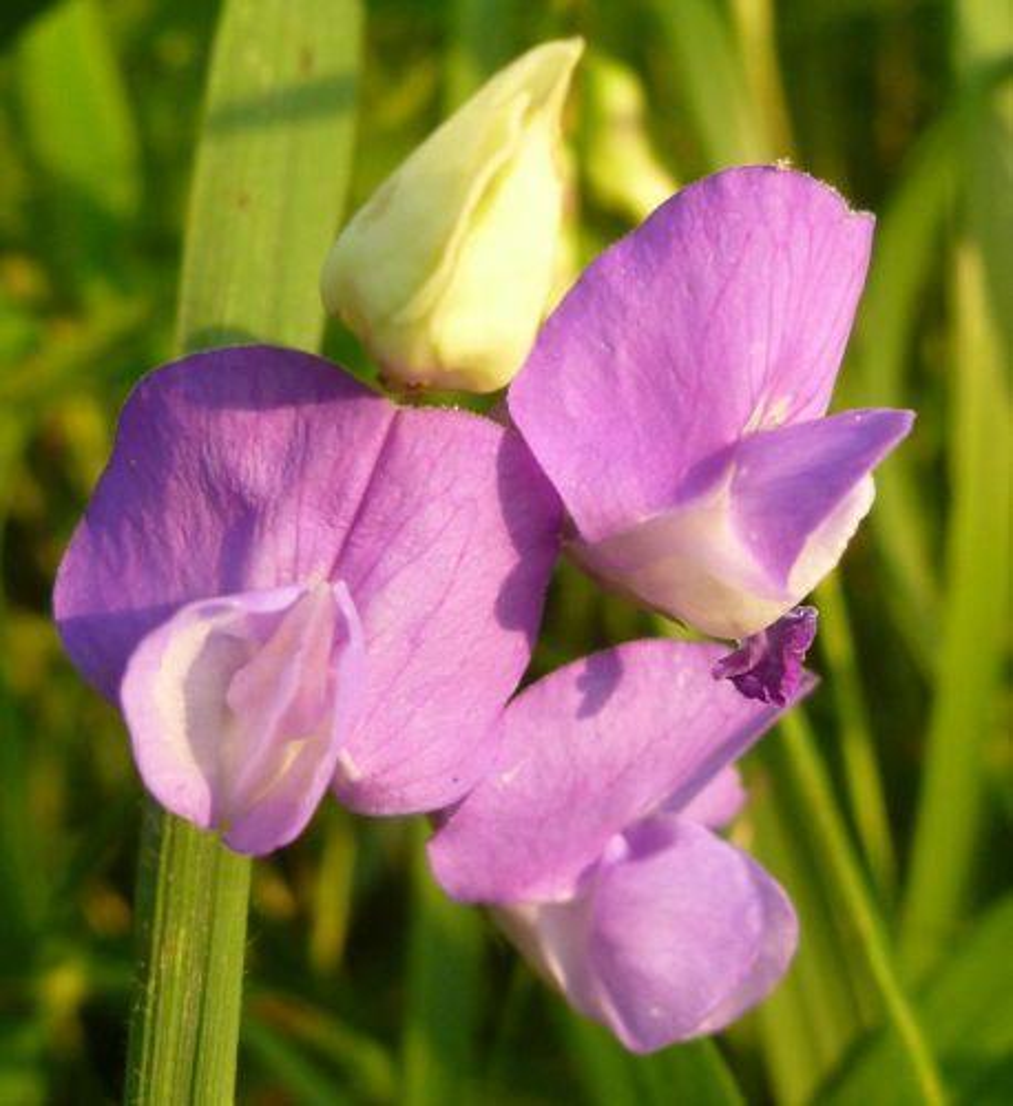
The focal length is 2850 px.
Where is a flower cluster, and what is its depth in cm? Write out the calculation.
Pixel: (454, 529)
Endpoints: (436, 874), (578, 51)
Span in pixels = √((578 − 436)² + (874 − 51)²) = 835 px
Actual span ≈ 2.9 cm
Distance = focal length × actual span ÷ span in pixels = 2850 × 2.9 ÷ 835 = 9.9 cm
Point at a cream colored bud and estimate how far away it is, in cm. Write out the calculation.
Pixel: (463, 235)
Endpoints: (397, 381), (551, 45)
Span in pixels = √((551 − 397)² + (381 − 45)²) = 370 px
Actual span ≈ 1.3 cm
Distance = focal length × actual span ÷ span in pixels = 2850 × 1.3 ÷ 370 = 10.0 cm
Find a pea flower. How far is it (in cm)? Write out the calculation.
Pixel: (713, 410)
Endpoints: (726, 171), (726, 671)
Span in pixels = 671 − 171 = 500 px
Actual span ≈ 1.8 cm
Distance = focal length × actual span ÷ span in pixels = 2850 × 1.8 ÷ 500 = 10.3 cm
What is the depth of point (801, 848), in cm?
14.8
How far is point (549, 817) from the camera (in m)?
0.109
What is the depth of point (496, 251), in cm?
9.8
